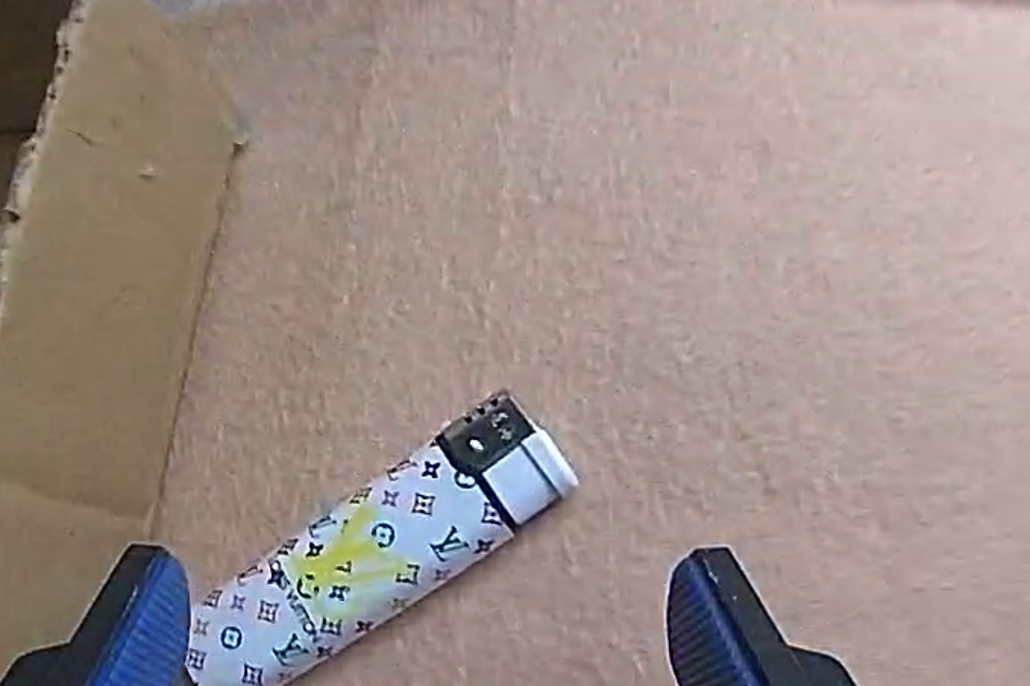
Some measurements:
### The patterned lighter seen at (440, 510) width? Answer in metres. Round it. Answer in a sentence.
From the image, the width of the patterned lighter seen at (440, 510) is estimated at 0.02 m.

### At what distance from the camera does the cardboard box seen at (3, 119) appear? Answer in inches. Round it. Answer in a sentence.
From the lens, the cardboard box seen at (3, 119) is about 9 in away.

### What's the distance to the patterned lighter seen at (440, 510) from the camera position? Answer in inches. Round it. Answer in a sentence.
The estimated depth of the patterned lighter seen at (440, 510) from the camera is 6 in.

